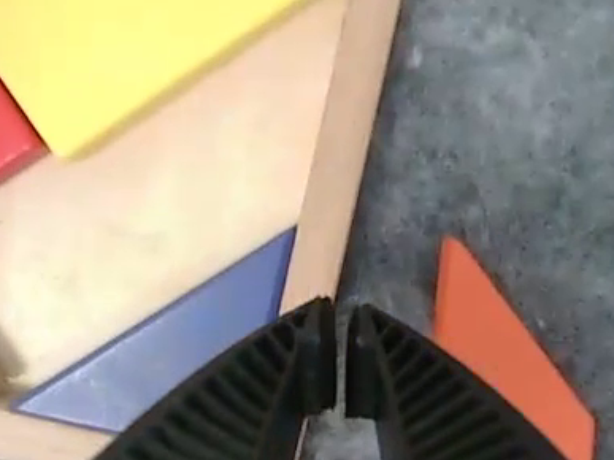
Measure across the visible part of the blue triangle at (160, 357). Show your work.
True size ≈ 5.3 cm
Opposite edges: (60, 420), (285, 280)
Apparent size = sqrt((285 - 60)^2 + (420 - 280)^2) = 265 px
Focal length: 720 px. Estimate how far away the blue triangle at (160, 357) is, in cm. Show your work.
Depth = focal length * true size / apparent size = 720 * 5.3 / 265 = 14.4 cm
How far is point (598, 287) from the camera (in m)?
0.153
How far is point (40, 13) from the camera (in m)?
0.140
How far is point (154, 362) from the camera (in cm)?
14.4
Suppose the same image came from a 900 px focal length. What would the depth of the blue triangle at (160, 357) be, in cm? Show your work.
Depth = focal length * true size / apparent size = 900 * 5.3 / 265 = 18.0 cm
